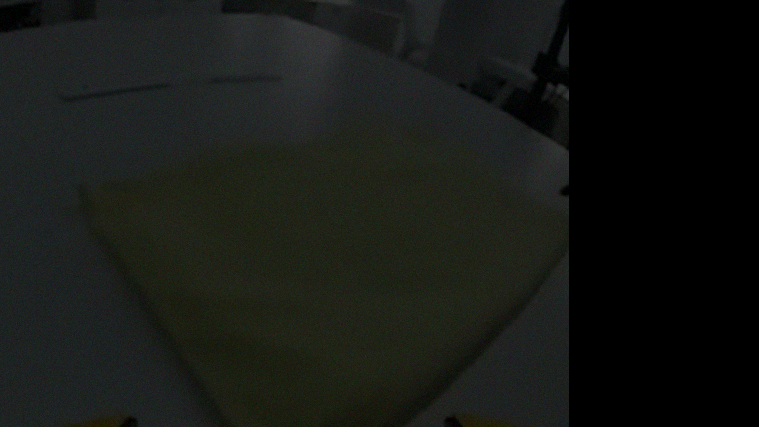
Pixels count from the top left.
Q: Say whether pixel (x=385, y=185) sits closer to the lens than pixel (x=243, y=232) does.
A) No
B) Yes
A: A
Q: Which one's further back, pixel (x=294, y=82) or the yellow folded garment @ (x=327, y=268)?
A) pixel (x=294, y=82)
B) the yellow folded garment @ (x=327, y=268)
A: A
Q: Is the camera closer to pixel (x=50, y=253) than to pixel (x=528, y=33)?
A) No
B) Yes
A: B
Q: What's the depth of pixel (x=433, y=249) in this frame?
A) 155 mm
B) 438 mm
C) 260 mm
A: C
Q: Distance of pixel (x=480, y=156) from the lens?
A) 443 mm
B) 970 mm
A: A
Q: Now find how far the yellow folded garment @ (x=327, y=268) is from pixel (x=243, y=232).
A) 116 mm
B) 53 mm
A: B
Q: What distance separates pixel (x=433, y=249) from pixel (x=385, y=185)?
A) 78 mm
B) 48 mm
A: A
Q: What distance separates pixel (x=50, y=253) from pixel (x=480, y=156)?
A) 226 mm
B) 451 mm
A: B
